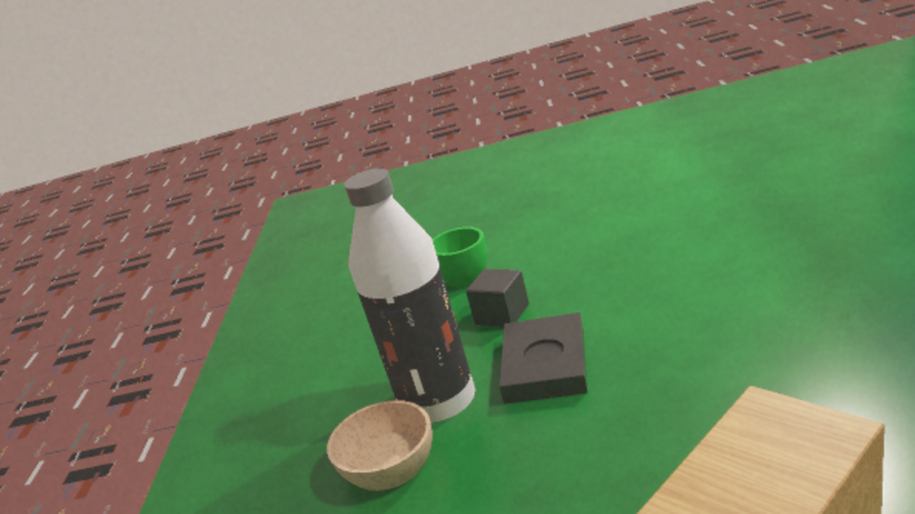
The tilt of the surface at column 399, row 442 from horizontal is 0 degrees.
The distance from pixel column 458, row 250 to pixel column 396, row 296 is 24.8 cm.
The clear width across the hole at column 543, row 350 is 3.0 cm.
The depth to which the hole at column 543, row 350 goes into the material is 0.3 cm.
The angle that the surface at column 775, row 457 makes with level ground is 0 degrees.
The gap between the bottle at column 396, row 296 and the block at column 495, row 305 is 6.5 cm.
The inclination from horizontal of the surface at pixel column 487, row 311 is 90 degrees.
